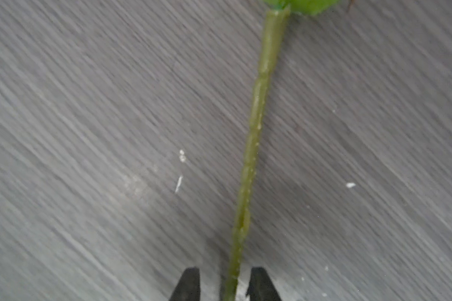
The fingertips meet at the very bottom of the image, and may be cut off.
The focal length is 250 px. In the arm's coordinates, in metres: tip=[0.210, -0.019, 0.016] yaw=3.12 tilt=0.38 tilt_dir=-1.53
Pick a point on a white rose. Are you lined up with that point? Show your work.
White rose: at (254, 121)
Spot straight below the gripper: (220, 262)
Offset right in the image ≈ 0.014 m
Offset up in the image ≈ 0.058 m
Image right, in the arm's axes = (cos(yaw), sin(yaw)) = (cos(3.12), sin(3.12)) = (-1.000, 0.022)
Image up, in the arm's axes = (-sin(yaw), cos(yaw)) = (-0.022, -1.000)
Move = offset right · image right + offset up · image up = 0.014 · (-1.000, 0.022) + 0.058 · (-0.022, -1.000) = (-0.015, -0.058) m
New position = tip + move = (0.210, -0.019) + (-0.015, -0.058) = (0.195, -0.077) m
Distance to move = √((-0.015)² + (-0.058)²) = 0.060 m
Lined up (within 0.02 m)? 0.060 ≥ 0.02, so no
